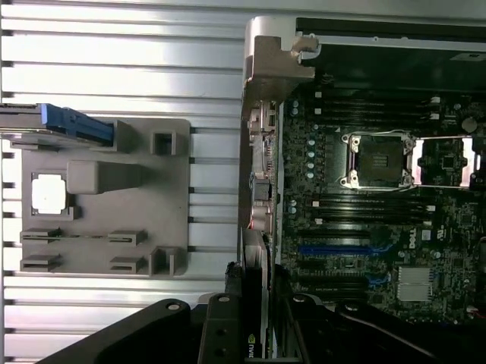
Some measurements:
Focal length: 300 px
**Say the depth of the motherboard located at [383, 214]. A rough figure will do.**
0.38 meters.

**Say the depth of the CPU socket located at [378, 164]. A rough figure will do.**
0.38 meters.

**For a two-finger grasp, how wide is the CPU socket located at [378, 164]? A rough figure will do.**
0.08 meters.

